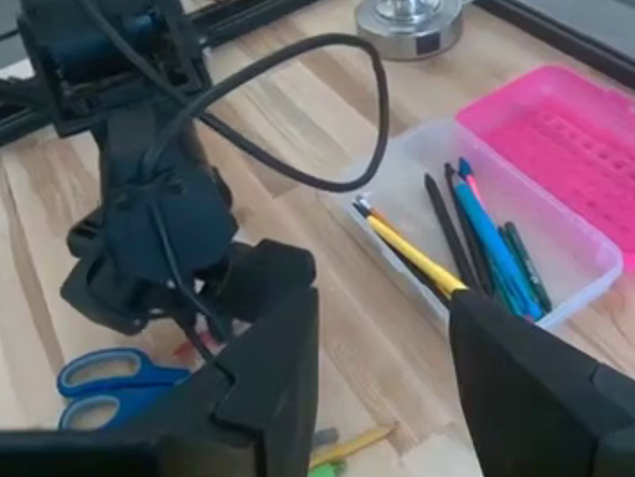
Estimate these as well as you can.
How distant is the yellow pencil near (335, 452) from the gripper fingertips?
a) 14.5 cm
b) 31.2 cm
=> b
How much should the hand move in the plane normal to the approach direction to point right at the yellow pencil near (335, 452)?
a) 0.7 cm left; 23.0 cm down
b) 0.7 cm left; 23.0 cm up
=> a
